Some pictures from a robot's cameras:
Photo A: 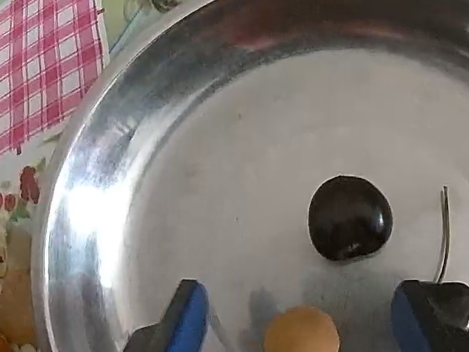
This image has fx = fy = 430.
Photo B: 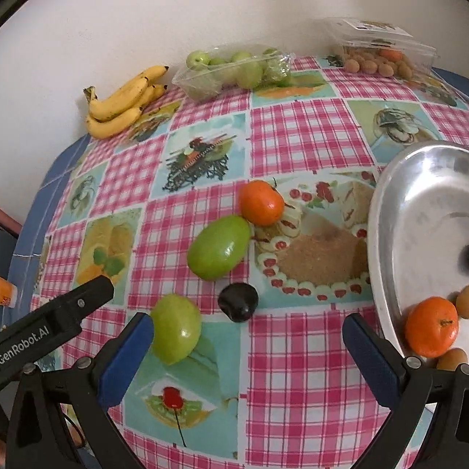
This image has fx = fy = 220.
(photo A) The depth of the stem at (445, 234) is 154 millimeters.
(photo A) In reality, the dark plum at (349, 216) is 28 millimeters wide.
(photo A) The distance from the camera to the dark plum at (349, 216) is 137 millimeters.
